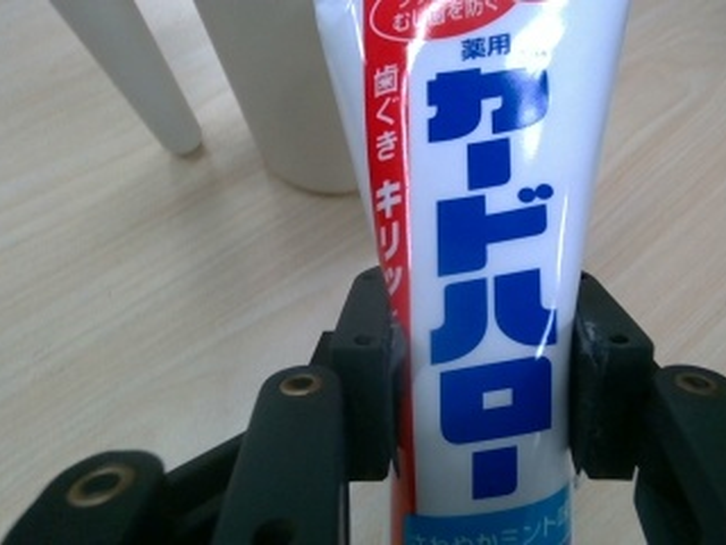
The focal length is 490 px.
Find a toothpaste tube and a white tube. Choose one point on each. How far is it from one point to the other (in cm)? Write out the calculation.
Toothpaste tube: pixel (473, 78), depth ≈ 7.8 cm
White tube: pixel (105, 21), depth ≈ 14.6 cm
Difference in the image plane ≈ 11.2 cm
Depth difference = 14.6 - 7.8 = 6.8 cm
Straight-line distance = √(difference in the image plane² + depth difference²) = √(11.2² + 6.8²) = 13.1 cm
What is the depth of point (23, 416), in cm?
16.5
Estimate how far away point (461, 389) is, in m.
0.08
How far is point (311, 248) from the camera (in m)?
0.20
